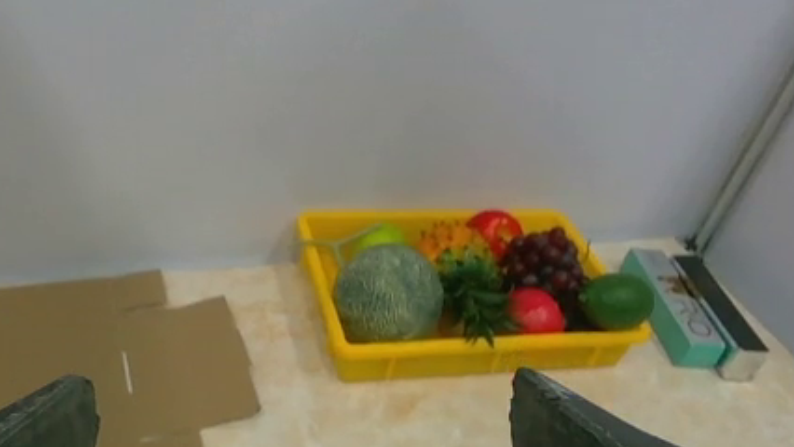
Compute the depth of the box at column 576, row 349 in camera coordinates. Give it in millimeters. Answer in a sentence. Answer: The depth of the box at column 576, row 349 is 817mm.
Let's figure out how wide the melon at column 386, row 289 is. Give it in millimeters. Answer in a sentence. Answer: Width-wise, the melon at column 386, row 289 comes in at 116mm.
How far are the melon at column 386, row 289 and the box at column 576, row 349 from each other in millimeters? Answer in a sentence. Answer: Between the melon at column 386, row 289 and the box at column 576, row 349, the distance is 240mm.
